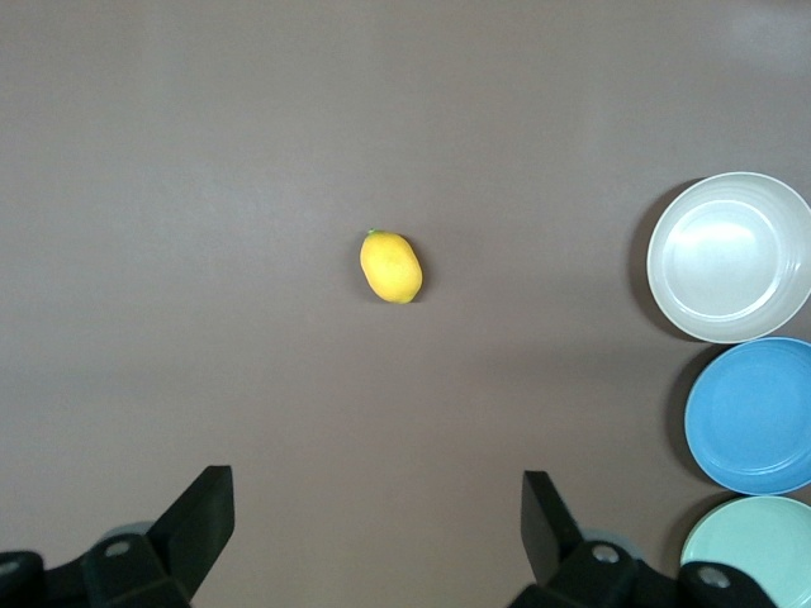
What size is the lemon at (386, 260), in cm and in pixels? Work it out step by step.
True span ≈ 8.9 cm
Edges: (372, 231), (408, 301)
Span in the image = sqrt((408 - 372)^2 + (301 - 231)^2) = 79 px
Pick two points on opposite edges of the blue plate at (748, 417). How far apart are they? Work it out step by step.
True span ≈ 19.0 cm
Edges: (748, 342), (748, 493)
Span in the image = 493 - 342 = 151 px
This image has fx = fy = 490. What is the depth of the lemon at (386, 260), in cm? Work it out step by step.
Depth = focal length * true span / span in the image = 490 * 8.9 / 79 = 55.2 cm
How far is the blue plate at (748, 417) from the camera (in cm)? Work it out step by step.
Depth = focal length * true span / span in the image = 490 * 19.0 / 151 = 61.7 cm
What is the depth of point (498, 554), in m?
0.640
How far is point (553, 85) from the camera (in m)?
0.569
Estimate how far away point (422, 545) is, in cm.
64.1
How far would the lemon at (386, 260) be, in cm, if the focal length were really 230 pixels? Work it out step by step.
Depth = focal length * true span / span in the image = 230 * 8.9 / 79 = 25.9 cm
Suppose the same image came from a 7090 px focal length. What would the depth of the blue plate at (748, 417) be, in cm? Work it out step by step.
Depth = focal length * true span / span in the image = 7090 * 19.0 / 151 = 892.1 cm
